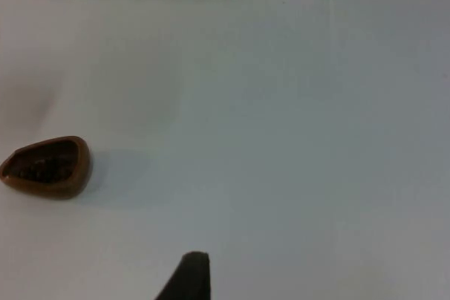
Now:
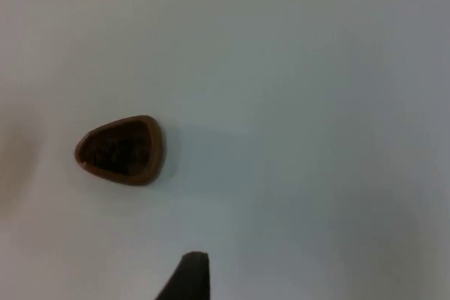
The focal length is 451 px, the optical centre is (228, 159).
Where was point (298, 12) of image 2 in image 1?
[218, 69]
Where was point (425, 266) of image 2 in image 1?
[335, 253]
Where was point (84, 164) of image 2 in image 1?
[6, 178]
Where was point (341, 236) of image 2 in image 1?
[257, 233]
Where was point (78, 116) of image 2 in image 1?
[7, 146]
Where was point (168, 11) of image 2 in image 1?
[105, 67]
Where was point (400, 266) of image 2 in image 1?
[312, 255]
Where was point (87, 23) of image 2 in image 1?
[28, 75]
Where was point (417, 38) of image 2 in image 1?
[314, 86]
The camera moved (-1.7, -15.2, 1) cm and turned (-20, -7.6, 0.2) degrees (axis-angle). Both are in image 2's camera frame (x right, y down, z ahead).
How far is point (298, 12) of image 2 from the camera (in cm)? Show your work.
Match in image 1: (218, 69)
Lens distortion: small
Without the rotation = (218, 69) rotated by (20, 7.6, -0.2) degrees = (281, -117)
Disparity in y = -117 − 12 = -129 px
Pixels from centre = -117 − 159 = -276 px
Depth = (focal length × move down − pixels from centre × move ahead) ÷ disparity = (451 × (-15.2) − (-276) × 1) ÷ (-129) = (-6855.2 − (-276)) ÷ (-129) = -6579.2 ÷ (-129) = 51.0 cm
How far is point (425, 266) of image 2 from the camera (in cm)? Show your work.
Match in image 1: (335, 253)
Lens distortion: small
Without the rotation = (335, 253) rotated by (20, 7.6, -0.2) degrees = (400, 94)
Disparity in y = 94 − 266 = -172 px
Pixels from centre = 94 − 159 = -65 px
Depth = (focal length × move down − pixels from centre × move ahead) ÷ disparity = (451 × (-15.2) − (-65) × 1) ÷ (-172) = (-6855.2 − (-65)) ÷ (-172) = -6790.2 ÷ (-172) = 39.5 cm
